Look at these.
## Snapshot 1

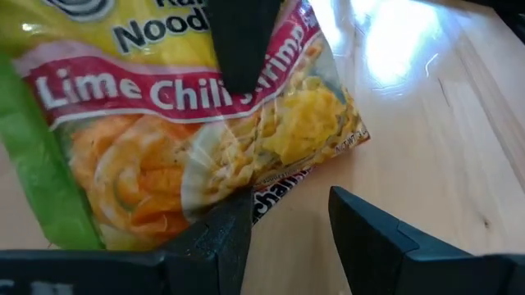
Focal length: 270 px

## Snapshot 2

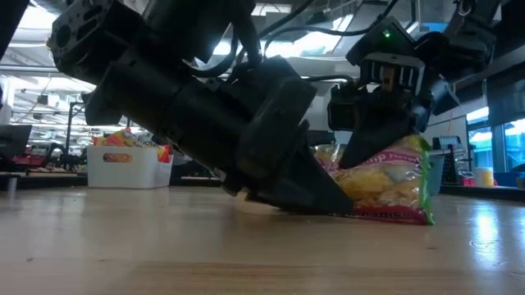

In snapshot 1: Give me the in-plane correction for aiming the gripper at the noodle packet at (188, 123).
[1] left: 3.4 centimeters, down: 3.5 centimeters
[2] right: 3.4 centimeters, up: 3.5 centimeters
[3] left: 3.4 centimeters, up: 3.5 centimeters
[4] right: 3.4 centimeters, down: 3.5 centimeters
3
